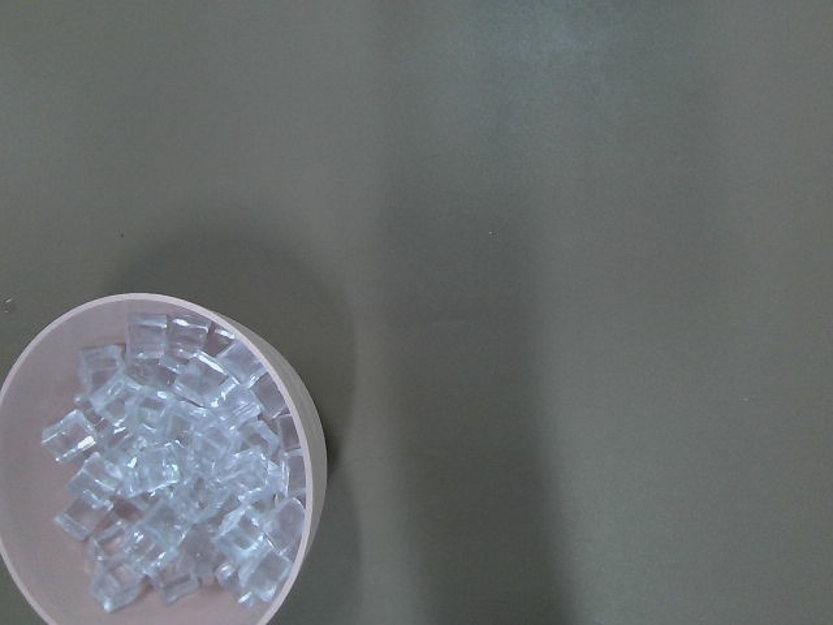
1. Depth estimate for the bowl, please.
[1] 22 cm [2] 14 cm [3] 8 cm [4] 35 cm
[4] 35 cm
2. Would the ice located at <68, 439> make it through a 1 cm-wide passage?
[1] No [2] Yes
[1] No
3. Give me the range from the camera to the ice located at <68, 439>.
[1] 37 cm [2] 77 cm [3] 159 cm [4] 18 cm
[1] 37 cm
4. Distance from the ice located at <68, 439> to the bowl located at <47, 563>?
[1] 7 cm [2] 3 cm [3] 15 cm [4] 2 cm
[1] 7 cm
